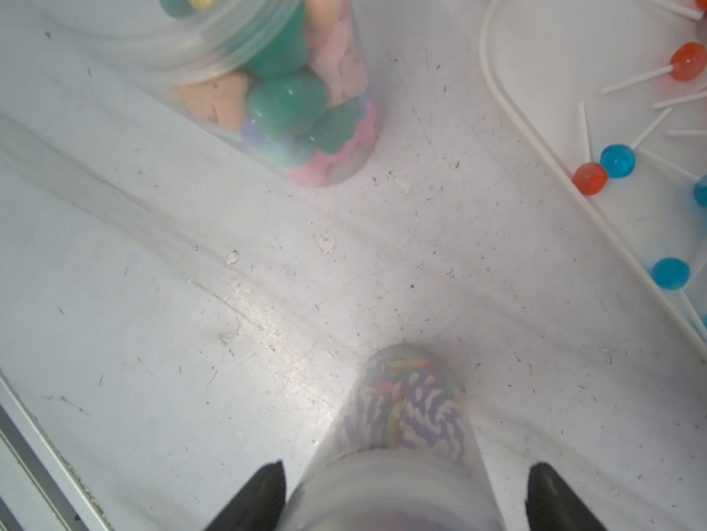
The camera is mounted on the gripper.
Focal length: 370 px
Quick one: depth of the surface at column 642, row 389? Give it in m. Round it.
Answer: Around 0.16 m.
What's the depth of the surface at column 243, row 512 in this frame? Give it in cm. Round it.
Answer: Roughly 8 cm.
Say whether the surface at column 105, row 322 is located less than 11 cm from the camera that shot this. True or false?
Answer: False
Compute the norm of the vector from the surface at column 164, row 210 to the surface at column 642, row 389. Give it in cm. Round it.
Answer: ~25 cm
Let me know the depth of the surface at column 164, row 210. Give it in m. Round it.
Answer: 0.20 m, roughly.
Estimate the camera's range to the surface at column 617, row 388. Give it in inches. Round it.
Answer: I'd say 6 in.
